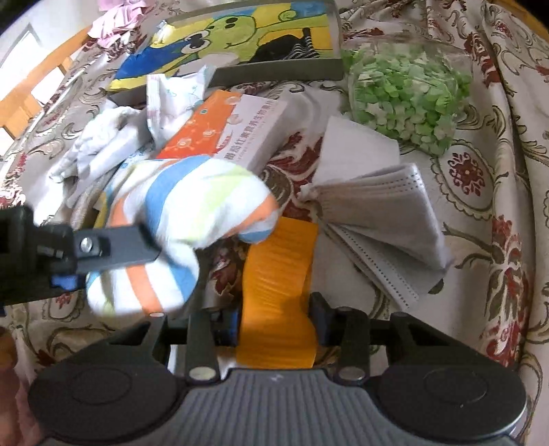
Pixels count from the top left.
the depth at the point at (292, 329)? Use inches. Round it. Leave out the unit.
4

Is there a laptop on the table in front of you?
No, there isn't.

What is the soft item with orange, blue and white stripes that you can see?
A striped piece of fabric

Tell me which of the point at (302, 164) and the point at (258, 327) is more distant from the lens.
point at (302, 164)

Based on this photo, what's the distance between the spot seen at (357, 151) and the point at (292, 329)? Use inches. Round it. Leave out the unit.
5

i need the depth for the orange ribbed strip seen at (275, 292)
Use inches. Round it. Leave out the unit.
5

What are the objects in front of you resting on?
A patterned tablecloth

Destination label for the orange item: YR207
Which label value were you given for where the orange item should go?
The orange item should go to YR207.

